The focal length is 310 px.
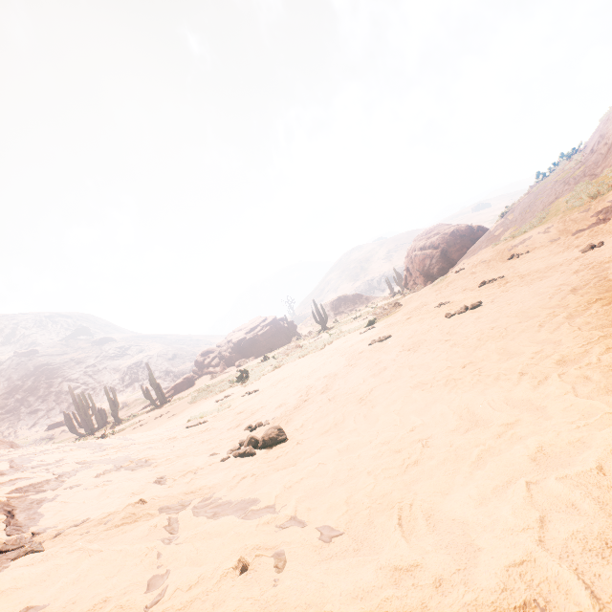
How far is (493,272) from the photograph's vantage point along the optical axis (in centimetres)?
975

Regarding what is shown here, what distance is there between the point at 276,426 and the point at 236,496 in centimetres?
175

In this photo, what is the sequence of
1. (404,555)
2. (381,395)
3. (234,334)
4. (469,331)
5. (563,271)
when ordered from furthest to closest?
(234,334) → (563,271) → (469,331) → (381,395) → (404,555)

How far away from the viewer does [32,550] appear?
1.49 meters

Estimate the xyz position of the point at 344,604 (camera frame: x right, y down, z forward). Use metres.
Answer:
(0.12, 0.89, 0.91)

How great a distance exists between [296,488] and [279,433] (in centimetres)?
141

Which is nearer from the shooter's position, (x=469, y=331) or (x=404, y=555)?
(x=404, y=555)

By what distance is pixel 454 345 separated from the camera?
4.53m

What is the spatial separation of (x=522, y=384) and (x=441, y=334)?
10.7 feet

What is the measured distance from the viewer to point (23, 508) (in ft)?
7.62

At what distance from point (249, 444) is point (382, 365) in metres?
2.71

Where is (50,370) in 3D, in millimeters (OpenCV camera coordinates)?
(-53004, 13375, 63406)

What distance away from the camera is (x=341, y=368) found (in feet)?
21.2

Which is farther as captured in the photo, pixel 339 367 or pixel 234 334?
pixel 234 334

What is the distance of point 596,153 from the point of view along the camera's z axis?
39.4ft

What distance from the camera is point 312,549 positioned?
1257 mm

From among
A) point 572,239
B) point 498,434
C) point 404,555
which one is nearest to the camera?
point 404,555

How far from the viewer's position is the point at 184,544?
4.39 ft

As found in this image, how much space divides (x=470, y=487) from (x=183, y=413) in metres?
12.5

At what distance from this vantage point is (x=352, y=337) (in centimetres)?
1217

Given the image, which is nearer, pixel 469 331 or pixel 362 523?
pixel 362 523

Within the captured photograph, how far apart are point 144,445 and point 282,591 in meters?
5.17

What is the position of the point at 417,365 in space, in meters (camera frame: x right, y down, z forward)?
(1.59, 0.85, 4.36)
